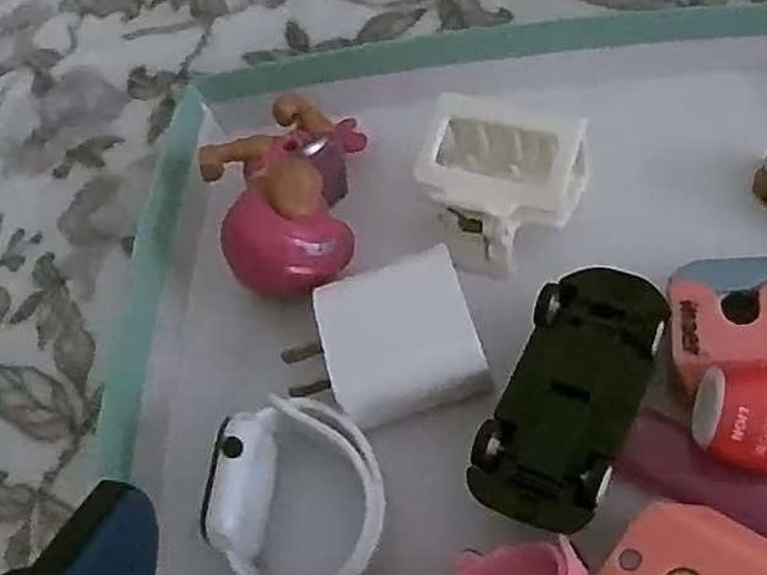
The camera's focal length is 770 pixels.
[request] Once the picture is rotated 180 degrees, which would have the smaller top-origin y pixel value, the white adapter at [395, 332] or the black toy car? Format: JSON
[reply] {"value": "the black toy car"}
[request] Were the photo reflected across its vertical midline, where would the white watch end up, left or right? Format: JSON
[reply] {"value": "right"}
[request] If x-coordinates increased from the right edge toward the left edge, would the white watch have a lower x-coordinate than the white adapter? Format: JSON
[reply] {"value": "no"}
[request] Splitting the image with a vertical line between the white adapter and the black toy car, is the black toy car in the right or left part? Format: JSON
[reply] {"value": "right"}
